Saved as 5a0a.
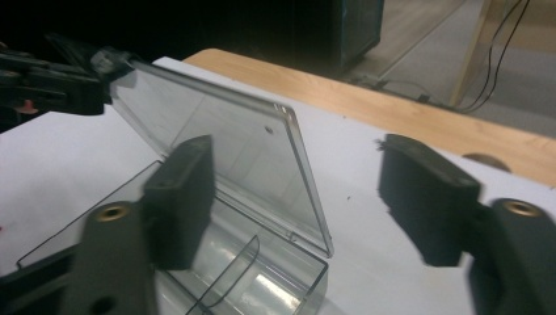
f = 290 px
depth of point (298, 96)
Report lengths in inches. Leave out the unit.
17.0
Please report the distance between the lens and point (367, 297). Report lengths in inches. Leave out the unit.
7.8
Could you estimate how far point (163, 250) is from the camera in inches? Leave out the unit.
2.9
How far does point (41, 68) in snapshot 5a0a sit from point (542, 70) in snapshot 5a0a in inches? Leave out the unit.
82.2
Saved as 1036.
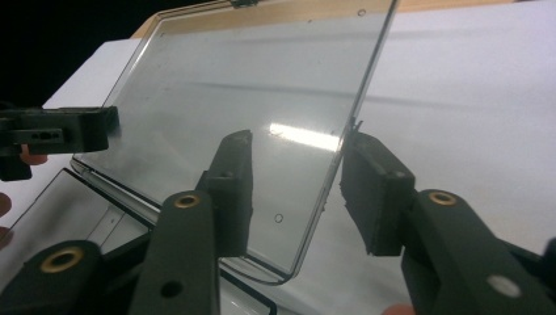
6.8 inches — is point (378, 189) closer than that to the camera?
Yes
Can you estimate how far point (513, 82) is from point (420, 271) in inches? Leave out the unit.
4.8
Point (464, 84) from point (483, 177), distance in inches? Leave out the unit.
2.1
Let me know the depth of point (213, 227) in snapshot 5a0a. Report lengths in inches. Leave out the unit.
9.9
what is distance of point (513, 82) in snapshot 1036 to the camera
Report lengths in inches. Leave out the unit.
5.3
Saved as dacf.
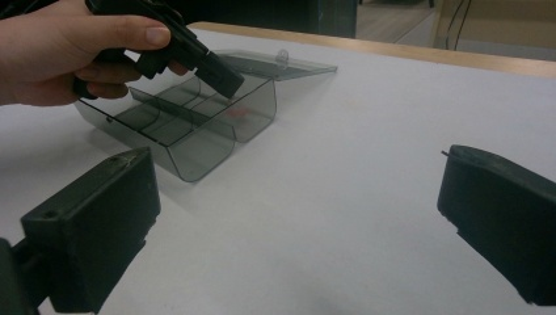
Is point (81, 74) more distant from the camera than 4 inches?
Yes
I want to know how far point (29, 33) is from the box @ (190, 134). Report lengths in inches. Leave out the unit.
5.1
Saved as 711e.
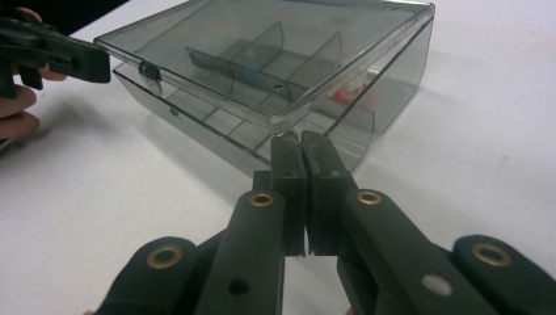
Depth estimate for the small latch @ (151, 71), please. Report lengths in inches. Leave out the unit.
6.6
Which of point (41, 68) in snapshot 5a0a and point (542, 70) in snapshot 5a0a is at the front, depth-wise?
point (41, 68) in snapshot 5a0a
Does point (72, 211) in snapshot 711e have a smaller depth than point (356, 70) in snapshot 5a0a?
Yes
